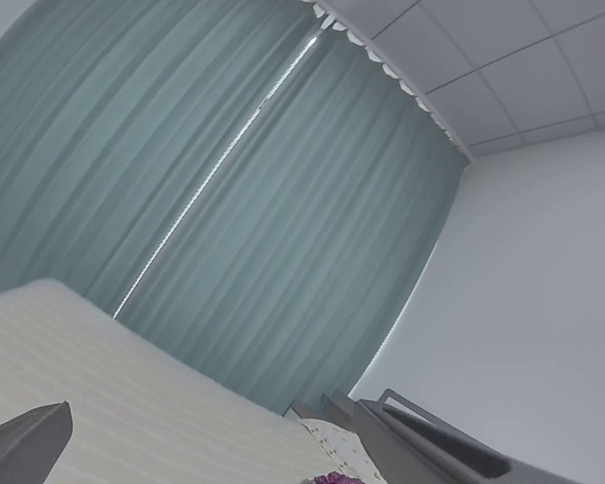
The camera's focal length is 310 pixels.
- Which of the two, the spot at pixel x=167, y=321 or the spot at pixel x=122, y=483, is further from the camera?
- The spot at pixel x=167, y=321
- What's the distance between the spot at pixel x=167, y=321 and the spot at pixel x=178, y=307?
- ~10 cm
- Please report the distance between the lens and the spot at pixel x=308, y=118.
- ~199 cm
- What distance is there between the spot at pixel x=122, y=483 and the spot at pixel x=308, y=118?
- ~206 cm
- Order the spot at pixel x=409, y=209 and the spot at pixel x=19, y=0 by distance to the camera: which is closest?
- The spot at pixel x=19, y=0
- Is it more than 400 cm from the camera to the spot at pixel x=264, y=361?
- No
